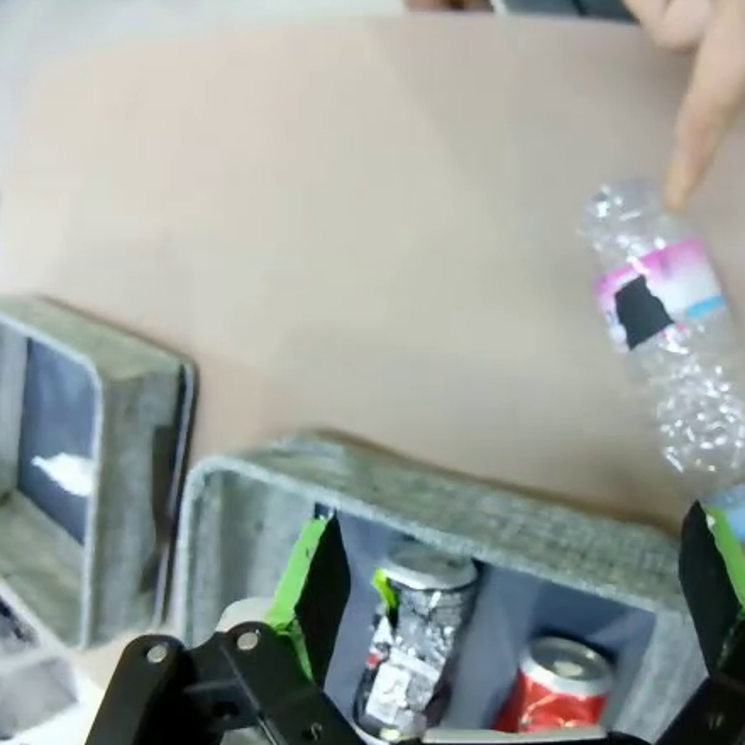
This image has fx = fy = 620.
What sign is the red can at (559, 683)'s horizontal offset from centre if leftward counts as positive, negative or positive?
negative
After the wrist spins the camera half a turn around its viewing axis, where would the dark printed can at (413, 630) be relative to the red can at (559, 683): left or right?
right
